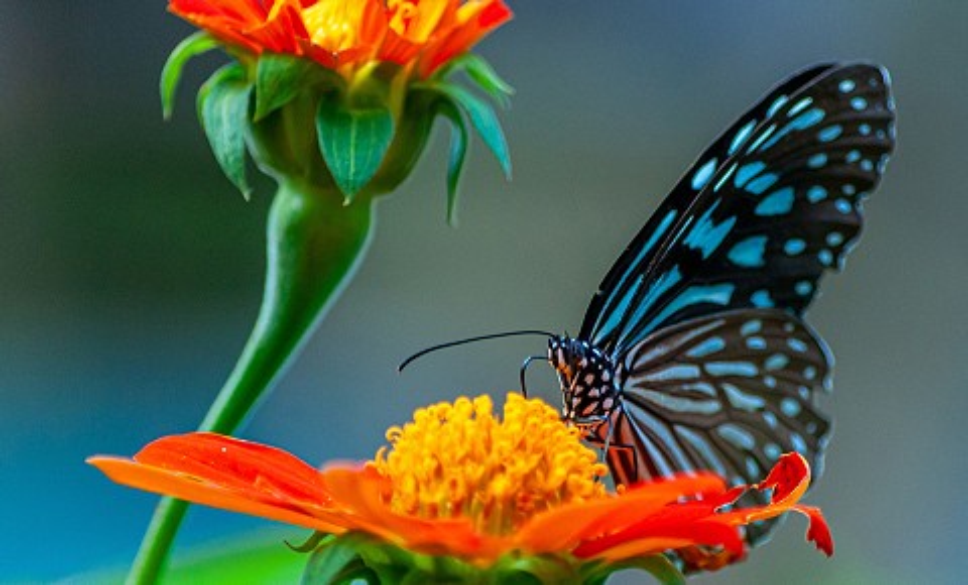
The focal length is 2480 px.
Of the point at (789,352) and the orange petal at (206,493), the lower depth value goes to the orange petal at (206,493).
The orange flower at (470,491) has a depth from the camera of 0.25 metres.
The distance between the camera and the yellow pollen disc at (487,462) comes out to 0.25 metres.
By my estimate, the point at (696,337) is 0.34 metres from the camera.
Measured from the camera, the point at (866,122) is 0.30 metres away.
